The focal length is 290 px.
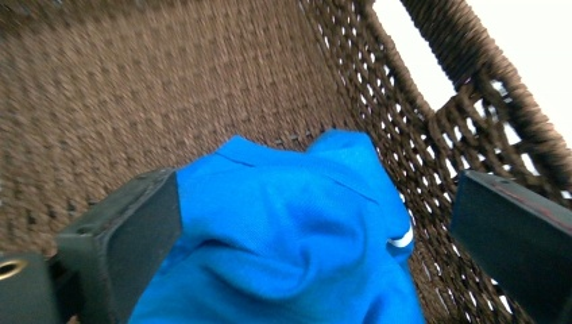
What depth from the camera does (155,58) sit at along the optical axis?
233 millimetres

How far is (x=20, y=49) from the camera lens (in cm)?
22.5

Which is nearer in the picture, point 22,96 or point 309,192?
point 309,192

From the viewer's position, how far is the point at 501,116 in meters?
0.120

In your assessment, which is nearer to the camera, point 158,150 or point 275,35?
point 158,150

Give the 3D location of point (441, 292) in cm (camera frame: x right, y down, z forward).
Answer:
(10.2, 8.5, 19.0)

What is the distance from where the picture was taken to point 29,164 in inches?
7.84

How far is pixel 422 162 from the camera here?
0.570ft

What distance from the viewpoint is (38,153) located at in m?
0.202

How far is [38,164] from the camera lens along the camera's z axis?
0.200m

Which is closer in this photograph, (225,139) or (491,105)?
(491,105)

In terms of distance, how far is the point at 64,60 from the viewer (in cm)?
22.6

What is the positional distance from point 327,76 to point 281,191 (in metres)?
0.143

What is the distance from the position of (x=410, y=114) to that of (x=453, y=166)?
3.8 cm

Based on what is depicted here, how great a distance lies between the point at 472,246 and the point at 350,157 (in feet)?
0.240

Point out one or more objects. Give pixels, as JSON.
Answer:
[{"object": "blue garment", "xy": [283, 228]}]

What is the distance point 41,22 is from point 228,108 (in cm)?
16.9

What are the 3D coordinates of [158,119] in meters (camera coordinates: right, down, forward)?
(-0.095, -0.032, 0.217)
